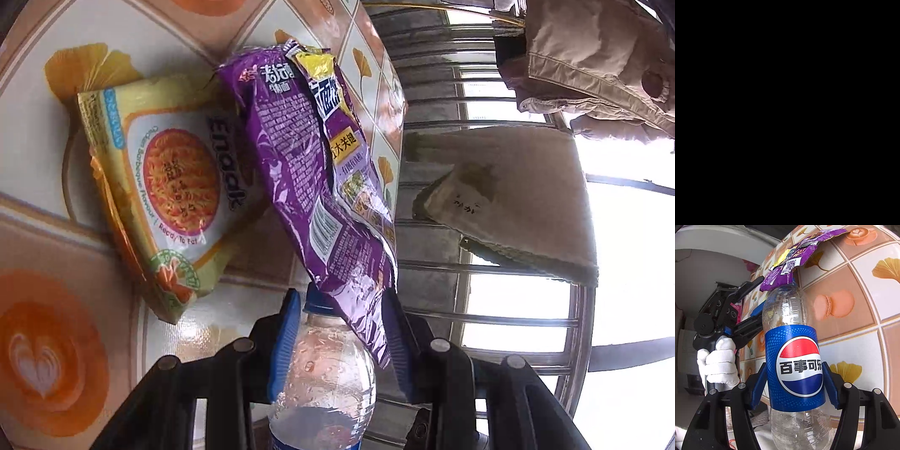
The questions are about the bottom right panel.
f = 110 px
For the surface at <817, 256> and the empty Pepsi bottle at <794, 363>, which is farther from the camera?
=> the surface at <817, 256>
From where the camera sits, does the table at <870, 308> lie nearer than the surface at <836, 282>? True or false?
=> true
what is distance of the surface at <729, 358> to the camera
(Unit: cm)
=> 15.4 centimeters
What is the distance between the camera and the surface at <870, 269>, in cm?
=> 8.3 centimeters
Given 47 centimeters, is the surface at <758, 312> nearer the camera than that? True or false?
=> true
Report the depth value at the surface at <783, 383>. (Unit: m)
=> 0.084 meters
